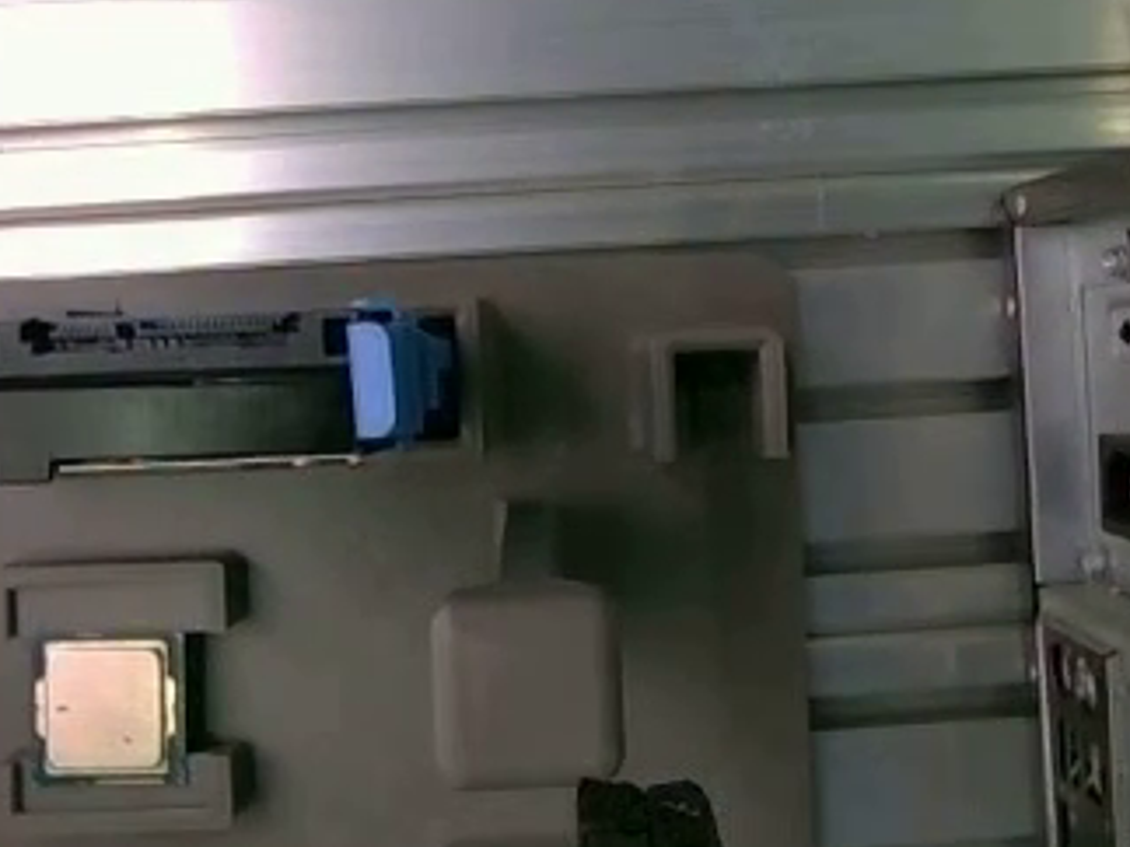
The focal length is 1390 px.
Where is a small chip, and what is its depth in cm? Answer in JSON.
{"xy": [110, 687], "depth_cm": 33.5}
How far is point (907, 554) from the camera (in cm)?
35.9
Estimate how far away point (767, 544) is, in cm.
35.3
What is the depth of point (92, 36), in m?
0.360
